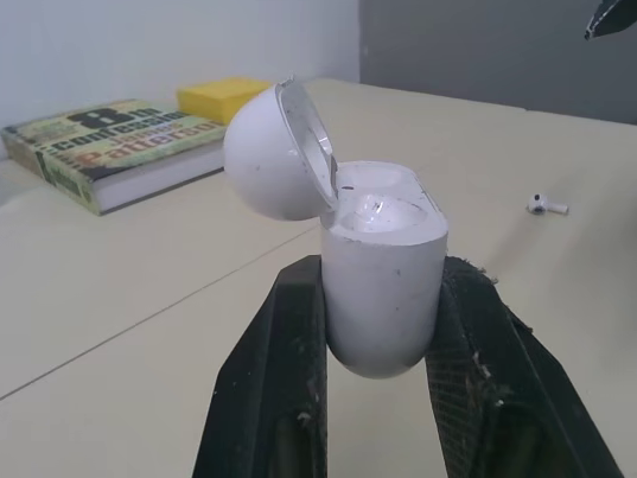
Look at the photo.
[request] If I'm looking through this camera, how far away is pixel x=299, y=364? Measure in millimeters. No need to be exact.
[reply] approximately 63 millimetres
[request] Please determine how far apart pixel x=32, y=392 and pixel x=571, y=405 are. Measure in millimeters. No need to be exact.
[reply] approximately 254 millimetres
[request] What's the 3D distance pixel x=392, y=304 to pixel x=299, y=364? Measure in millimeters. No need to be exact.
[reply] approximately 18 millimetres
